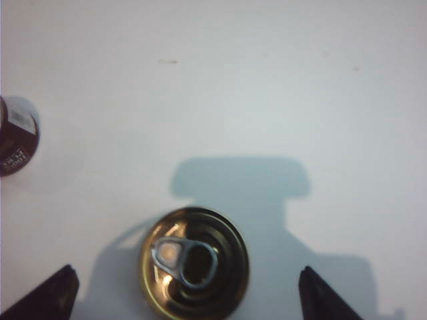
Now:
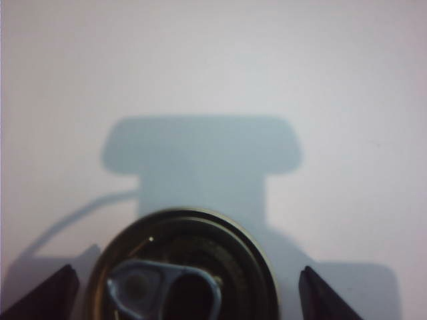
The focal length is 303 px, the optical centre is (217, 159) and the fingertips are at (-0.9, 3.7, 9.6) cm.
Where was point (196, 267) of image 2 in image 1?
[203, 241]
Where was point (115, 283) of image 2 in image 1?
[155, 249]
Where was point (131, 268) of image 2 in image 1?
[165, 241]
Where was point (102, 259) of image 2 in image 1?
[149, 234]
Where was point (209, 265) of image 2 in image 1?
[211, 241]
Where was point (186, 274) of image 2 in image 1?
[196, 245]
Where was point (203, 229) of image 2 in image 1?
[206, 220]
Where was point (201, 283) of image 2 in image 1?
[206, 251]
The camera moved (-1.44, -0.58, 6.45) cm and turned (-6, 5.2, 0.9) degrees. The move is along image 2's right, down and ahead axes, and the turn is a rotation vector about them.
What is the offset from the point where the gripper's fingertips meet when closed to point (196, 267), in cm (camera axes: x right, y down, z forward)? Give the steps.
Match in image 1: (203, 241)
Lens distortion: small
Corrected for the turn = (203, 241) rotated by (6, -5.2, -0.9) degrees = (177, 209)
Parallax in y = 209 − 267 = -58 px
Pixels from centre = 209 − 159 = 50 px
Depth = (focal length × move down − pixels from centre × move ahead) / parallax = (303 × (-0.58) − 50 × 6.45) / (-58) = (-175.74 − 322.5) / (-58) = -498.24 / (-58) = 8.6 cm
Right of the camera = (x − centre x) × depth / focal length = (196 − 217) × 8.6 / 303 = -0.6 cm
Down from the camera = (y − centre y) × depth / focal length = (267 − 159) × 8.6 / 303 = 3.1 cm
Offset = (right, down, depth) − fingertips = (-0.6, 3.1, 8.6) − (-0.9, 3.7, 9.6) = (0.3, -0.6, -1.0) cm
Between the fingers? maybe
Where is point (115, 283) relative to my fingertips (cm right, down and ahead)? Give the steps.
Match in image 1: (155, 249)
Lens distortion: small
Corrected for the turn = (155, 249) rotated by (6, -5.2, -0.9) degrees = (129, 218)
Parallax in y = 218 − 283 = -65 px
Pixels from centre = 218 − 159 = 59 px
Depth = (focal length × move down − pixels from centre × move ahead) / parallax = (303 × (-0.58) − 59 × 6.45) / (-65) = (-175.74 − 380.55) / (-65) = -556.29 / (-65) = 8.6 cm
Right of the camera = (x − centre x) × depth / focal length = (115 − 217) × 8.6 / 303 = -2.9 cm
Down from the camera = (y − centre y) × depth / focal length = (283 − 159) × 8.6 / 303 = 3.5 cm
Offset = (right, down, depth) − fingertips = (-2.9, 3.5, 8.6) − (-0.9, 3.7, 9.6) = (-2.0, -0.2, -1.0) cm
Between the fingers? yes
